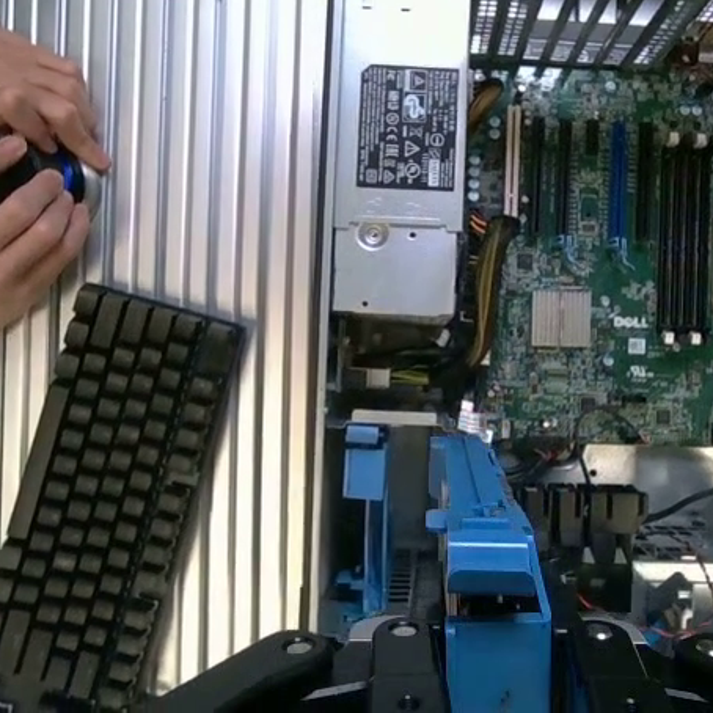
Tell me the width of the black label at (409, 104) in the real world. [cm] 4.9 centimeters
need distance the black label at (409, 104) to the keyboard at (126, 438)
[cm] 31.1 centimeters
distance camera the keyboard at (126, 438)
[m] 0.444 meters
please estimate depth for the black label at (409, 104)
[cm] 31.9 centimeters
